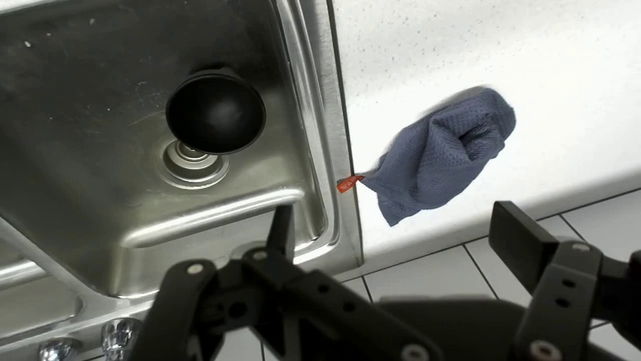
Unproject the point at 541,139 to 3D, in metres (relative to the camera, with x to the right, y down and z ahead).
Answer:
(0.324, -0.056, 0.546)

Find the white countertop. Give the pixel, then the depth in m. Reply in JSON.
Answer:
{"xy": [576, 125], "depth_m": 0.545}

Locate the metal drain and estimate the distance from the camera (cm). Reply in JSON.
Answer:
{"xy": [192, 175], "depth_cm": 61.4}

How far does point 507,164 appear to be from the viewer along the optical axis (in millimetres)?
567

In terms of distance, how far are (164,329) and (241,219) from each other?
58.2 centimetres

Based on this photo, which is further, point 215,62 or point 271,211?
point 271,211

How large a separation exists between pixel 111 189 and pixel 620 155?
84.6cm

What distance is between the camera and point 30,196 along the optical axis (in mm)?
462

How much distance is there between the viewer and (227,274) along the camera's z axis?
11.3 cm

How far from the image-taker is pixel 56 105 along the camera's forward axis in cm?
46.7

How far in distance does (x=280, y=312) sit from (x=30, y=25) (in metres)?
0.477

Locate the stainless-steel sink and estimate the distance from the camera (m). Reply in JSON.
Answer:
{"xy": [331, 101], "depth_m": 0.409}

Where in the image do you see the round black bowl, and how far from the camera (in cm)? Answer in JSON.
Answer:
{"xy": [216, 113], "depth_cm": 48.5}

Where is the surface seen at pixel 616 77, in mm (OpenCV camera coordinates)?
(399, -135, 499)

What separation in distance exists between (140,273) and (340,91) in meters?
0.452

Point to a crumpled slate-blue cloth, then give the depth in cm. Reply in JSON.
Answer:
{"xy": [435, 155], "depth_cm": 44.7}

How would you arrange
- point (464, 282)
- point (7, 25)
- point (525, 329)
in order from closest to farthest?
point (525, 329), point (7, 25), point (464, 282)

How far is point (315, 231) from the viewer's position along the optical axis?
576 millimetres

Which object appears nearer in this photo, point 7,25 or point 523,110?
point 7,25

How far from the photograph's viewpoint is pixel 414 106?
0.447 meters

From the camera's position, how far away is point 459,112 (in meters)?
0.437

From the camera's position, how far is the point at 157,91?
49.1 cm
